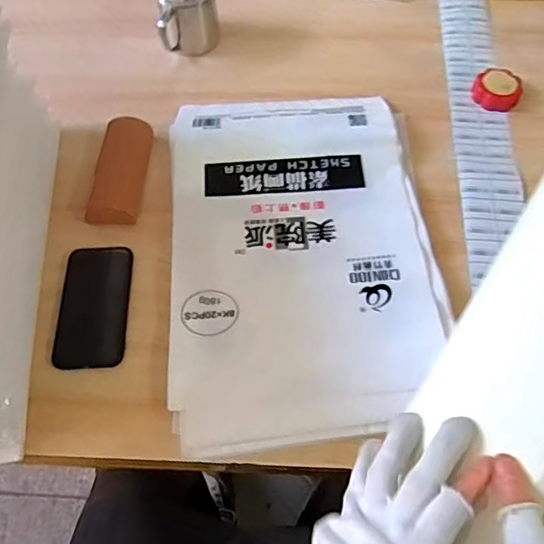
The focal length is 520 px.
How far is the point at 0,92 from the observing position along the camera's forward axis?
56.2 cm

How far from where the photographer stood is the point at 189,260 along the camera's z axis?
612 mm

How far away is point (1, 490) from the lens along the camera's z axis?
1.23 meters

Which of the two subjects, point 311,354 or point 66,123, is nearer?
point 311,354

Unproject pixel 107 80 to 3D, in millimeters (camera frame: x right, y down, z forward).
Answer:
(-240, -279, 763)

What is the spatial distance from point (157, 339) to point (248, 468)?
0.17m

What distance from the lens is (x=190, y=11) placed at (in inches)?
30.94

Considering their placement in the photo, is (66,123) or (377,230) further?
(66,123)

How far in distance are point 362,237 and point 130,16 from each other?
56.0 cm

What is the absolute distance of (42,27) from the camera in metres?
0.81

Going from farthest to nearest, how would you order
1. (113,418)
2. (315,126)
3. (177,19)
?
(177,19) → (315,126) → (113,418)

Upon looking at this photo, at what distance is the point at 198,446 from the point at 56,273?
265 mm

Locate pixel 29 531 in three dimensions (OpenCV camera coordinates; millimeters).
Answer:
(-558, 597, 1204)

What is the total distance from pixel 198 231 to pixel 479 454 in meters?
0.40

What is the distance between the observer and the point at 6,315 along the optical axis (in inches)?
18.52

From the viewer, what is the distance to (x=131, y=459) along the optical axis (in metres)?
0.52

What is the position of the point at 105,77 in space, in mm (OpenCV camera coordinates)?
(-243, -285, 765)

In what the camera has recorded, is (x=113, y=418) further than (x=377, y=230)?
No

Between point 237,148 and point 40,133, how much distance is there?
24.7 centimetres

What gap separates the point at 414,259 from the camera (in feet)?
1.99

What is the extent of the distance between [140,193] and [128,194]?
1.6 centimetres

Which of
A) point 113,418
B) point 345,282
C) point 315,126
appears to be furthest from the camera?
point 315,126

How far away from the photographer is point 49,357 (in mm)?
567
